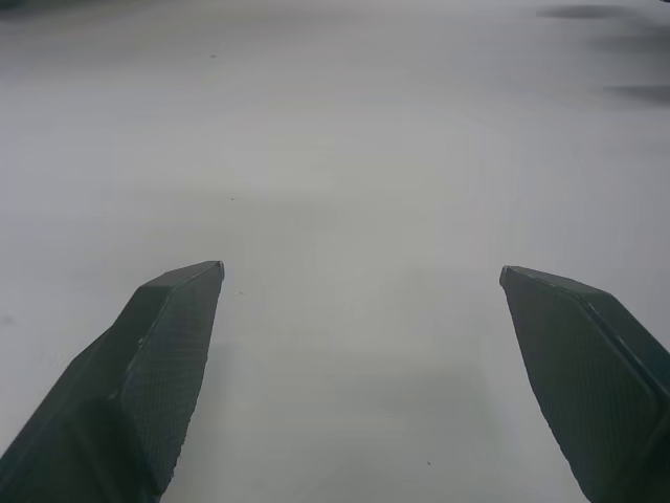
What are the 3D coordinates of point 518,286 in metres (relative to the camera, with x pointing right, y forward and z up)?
(0.042, 0.094, -0.008)

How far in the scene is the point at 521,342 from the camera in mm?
89

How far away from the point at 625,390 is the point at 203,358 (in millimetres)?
75

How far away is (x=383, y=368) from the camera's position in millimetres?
109

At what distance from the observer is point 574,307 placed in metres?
0.073

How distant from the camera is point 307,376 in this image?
0.107 meters

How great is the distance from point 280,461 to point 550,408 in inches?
2.31

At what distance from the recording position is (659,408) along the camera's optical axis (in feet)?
0.183

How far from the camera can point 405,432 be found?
0.328 ft

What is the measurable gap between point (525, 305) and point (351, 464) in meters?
0.054

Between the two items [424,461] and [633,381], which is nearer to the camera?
[633,381]

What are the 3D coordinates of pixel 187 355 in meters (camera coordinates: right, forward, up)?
(-0.028, 0.077, -0.019)

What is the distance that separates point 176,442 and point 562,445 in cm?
6.8

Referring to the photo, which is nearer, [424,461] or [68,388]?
[68,388]

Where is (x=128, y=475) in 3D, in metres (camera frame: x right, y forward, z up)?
(-0.031, 0.061, -0.033)

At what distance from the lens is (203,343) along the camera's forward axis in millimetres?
86

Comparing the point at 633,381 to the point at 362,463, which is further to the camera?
the point at 362,463

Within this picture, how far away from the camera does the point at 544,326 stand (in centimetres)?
8.1

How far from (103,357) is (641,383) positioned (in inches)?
3.10

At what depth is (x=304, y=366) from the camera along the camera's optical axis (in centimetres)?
10.8
